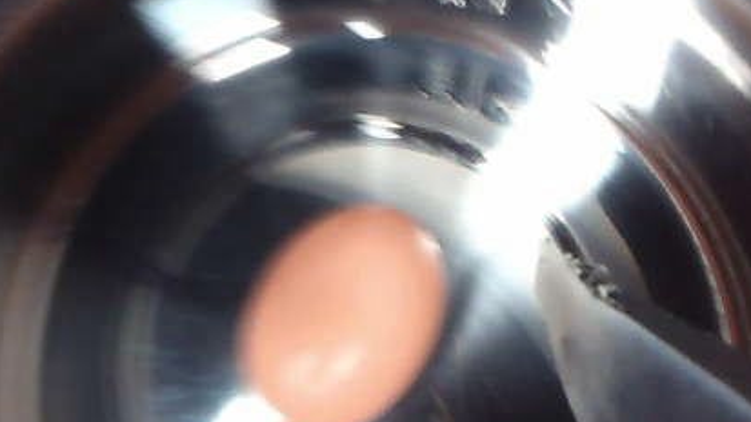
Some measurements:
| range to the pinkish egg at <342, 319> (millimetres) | 187 |
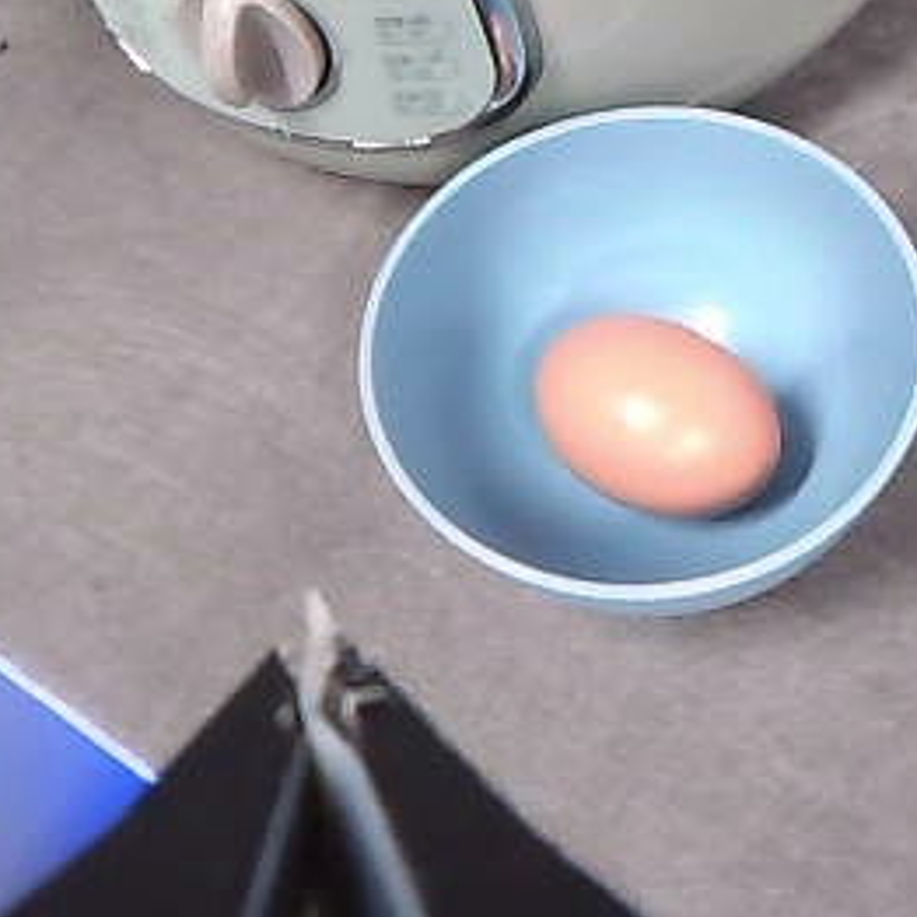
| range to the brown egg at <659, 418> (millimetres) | 346 |
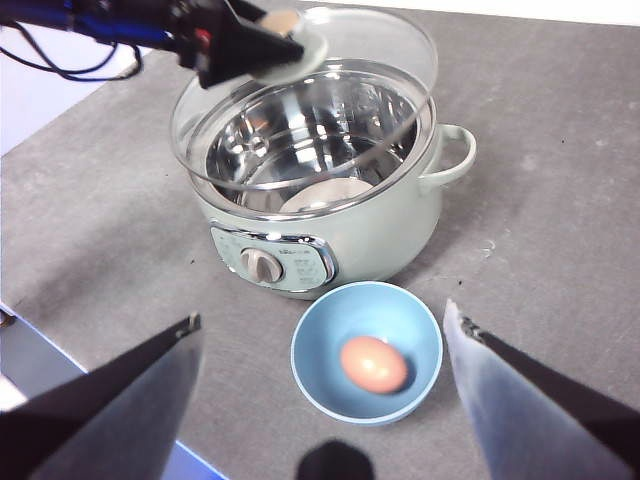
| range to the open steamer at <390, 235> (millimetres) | 385 |
